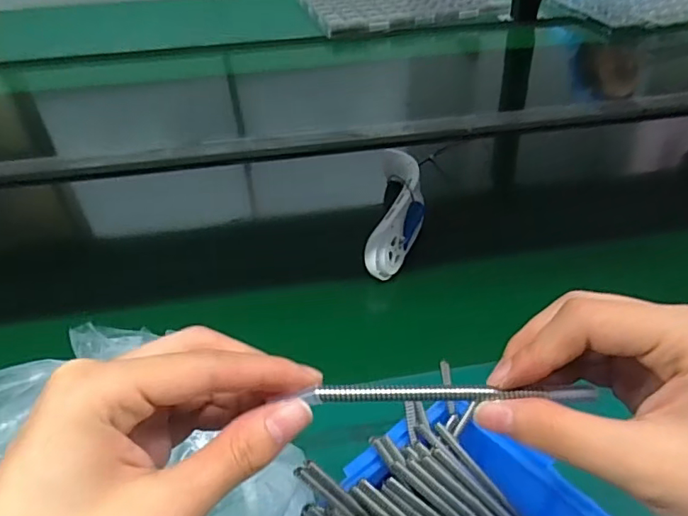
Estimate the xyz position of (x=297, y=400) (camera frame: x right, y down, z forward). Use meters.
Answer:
(-0.016, 0.050, 0.193)

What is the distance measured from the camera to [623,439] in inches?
6.84

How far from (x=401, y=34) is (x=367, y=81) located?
0.440 m

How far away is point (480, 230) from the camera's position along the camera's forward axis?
4.215 feet

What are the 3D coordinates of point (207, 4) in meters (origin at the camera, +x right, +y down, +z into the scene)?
(-0.359, -0.670, 1.461)

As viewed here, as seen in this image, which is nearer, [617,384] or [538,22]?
[617,384]

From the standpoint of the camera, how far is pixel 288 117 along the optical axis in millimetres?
1601

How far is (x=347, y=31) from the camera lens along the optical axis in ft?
3.658

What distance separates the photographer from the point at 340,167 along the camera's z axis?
54.67 inches

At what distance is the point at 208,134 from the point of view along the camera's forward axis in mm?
1697

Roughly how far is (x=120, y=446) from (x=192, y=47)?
157.7cm

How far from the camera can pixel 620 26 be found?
1.062 meters

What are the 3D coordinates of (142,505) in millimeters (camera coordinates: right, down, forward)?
(-58, 71, 160)

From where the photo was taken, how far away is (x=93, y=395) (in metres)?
0.164

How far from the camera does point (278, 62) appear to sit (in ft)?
4.817

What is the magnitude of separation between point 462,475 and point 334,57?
1.013 meters

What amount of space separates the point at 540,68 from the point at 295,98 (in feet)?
3.274

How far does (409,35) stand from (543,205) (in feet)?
1.592

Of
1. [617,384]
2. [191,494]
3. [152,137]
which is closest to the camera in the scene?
[191,494]

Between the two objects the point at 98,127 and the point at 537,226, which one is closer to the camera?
the point at 537,226

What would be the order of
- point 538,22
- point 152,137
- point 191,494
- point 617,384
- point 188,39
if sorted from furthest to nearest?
point 152,137 → point 188,39 → point 538,22 → point 617,384 → point 191,494

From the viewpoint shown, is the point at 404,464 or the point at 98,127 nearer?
the point at 404,464

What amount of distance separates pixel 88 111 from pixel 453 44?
42.58 inches
